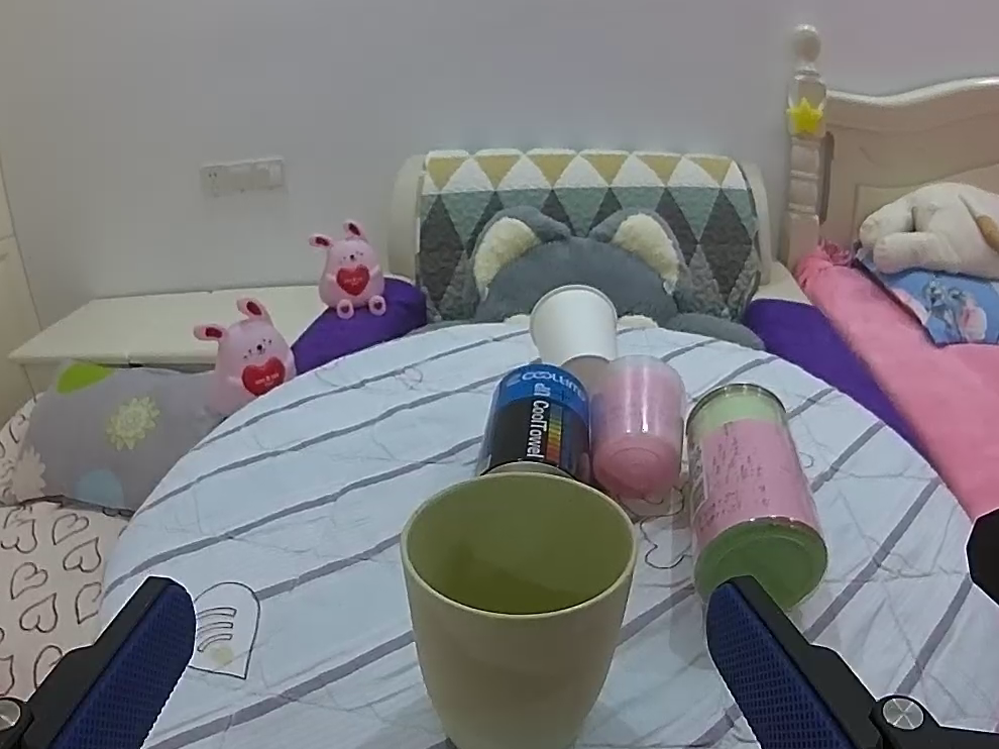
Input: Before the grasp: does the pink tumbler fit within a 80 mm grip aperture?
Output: Yes
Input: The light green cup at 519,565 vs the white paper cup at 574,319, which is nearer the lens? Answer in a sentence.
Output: The light green cup is in front.
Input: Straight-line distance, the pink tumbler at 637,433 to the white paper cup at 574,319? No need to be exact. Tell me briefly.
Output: 142 mm or so.
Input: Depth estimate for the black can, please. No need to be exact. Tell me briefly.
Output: Looks like 345 mm.
